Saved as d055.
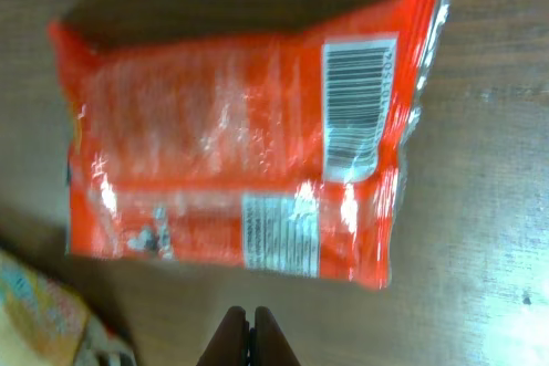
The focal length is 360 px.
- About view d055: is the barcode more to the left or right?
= right
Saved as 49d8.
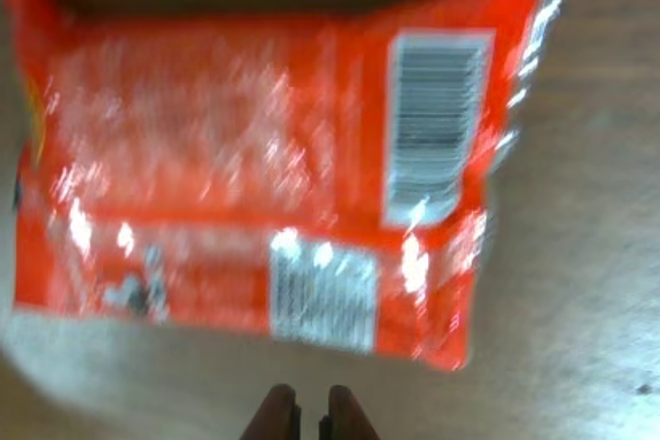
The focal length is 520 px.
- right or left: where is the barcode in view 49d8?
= right
